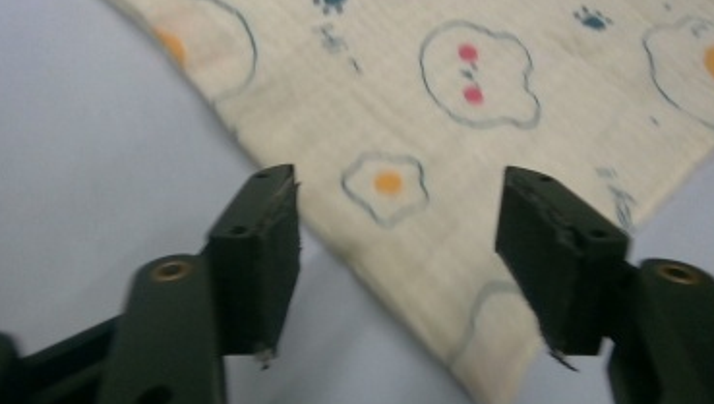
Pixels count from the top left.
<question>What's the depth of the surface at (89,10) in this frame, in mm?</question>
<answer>About 171 millimeters.</answer>
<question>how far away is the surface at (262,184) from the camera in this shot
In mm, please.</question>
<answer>About 96 millimeters.</answer>
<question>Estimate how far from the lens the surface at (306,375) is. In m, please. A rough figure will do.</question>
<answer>About 0.12 meters.</answer>
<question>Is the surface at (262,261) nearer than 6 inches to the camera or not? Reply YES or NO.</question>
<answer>YES.</answer>
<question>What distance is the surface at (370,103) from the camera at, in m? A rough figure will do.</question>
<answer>About 0.17 meters.</answer>
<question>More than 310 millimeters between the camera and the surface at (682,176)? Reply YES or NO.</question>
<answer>NO.</answer>
